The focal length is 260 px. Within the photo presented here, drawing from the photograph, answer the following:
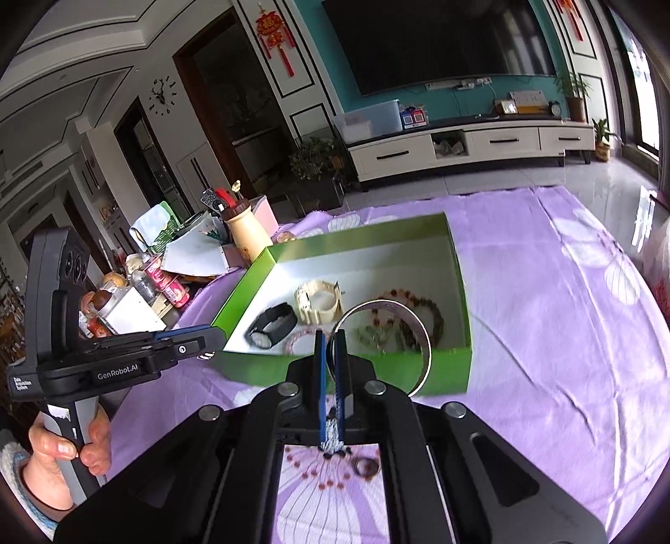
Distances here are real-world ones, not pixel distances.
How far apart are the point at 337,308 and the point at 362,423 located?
25.0 centimetres

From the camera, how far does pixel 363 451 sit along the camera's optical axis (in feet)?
0.59

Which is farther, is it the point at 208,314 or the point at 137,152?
the point at 137,152

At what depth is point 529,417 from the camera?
139 millimetres

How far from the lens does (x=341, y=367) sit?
0.304 feet

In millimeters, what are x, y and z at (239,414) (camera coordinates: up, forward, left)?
(-45, 70, 29)

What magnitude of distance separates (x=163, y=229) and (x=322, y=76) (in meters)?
1.78

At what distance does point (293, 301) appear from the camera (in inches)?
15.16

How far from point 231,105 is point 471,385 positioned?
4.37 m

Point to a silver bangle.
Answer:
(423, 331)

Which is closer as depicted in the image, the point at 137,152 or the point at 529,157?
the point at 529,157

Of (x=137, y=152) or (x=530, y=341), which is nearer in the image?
(x=530, y=341)

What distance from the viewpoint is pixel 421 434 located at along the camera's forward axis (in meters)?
0.06

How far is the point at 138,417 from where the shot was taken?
27.7 centimetres

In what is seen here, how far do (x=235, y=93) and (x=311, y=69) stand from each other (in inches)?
88.09

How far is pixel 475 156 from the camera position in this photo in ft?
4.77

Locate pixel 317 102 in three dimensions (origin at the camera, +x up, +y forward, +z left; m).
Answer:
(1.384, 1.769, 0.110)

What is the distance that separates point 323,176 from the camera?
1836 millimetres

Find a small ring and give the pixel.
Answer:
(367, 467)
